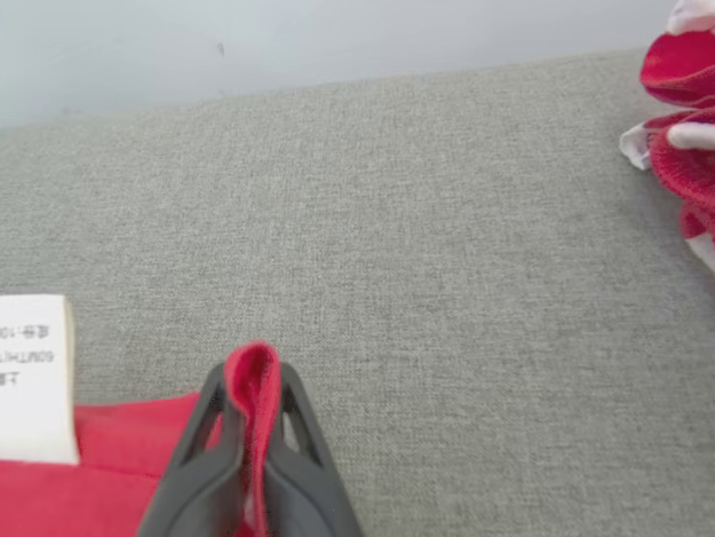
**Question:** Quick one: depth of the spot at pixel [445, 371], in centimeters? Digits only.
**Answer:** 16.4

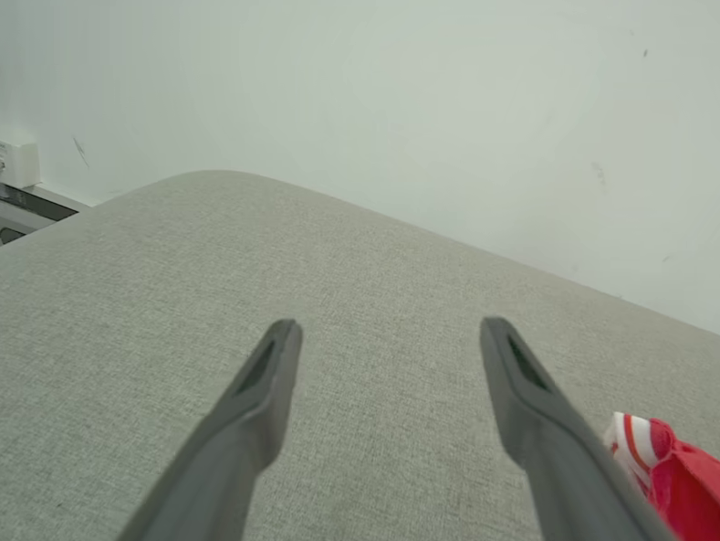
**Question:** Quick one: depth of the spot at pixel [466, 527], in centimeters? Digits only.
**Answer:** 19.2

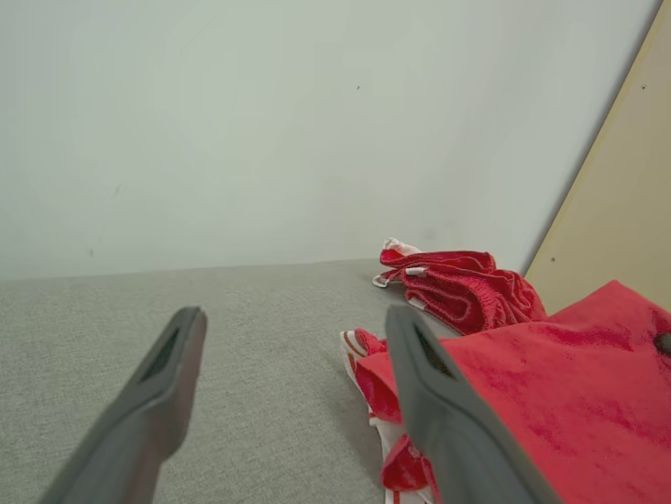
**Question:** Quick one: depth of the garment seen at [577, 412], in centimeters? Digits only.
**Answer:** 25.5

